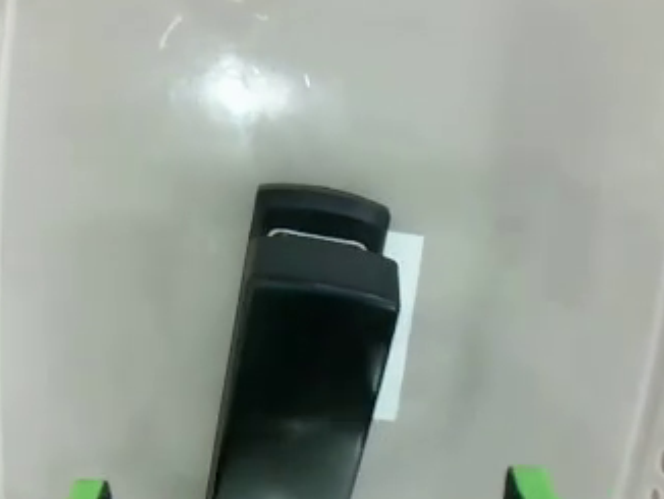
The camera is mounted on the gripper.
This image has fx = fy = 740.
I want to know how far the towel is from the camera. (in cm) Not in this picture
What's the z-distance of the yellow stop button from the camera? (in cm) Not found
Are the camera and the black stapler more than 40 cm apart? (yes/no) No
For this image, determine the depth of the spot at (178,349). (in cm) ~18.7 cm
